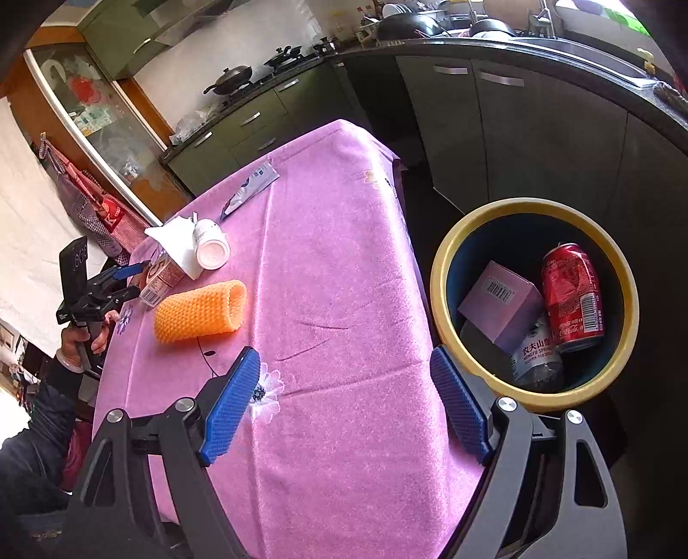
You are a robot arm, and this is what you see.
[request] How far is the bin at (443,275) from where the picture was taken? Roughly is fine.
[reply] ~24 centimetres
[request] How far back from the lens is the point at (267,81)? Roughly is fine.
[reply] ~126 centimetres
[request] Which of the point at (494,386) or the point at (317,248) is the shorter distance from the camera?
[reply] the point at (494,386)
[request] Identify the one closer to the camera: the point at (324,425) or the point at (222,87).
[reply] the point at (324,425)
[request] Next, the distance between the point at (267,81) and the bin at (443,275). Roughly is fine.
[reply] ~171 centimetres
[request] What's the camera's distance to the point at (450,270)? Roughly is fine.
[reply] ~26 centimetres
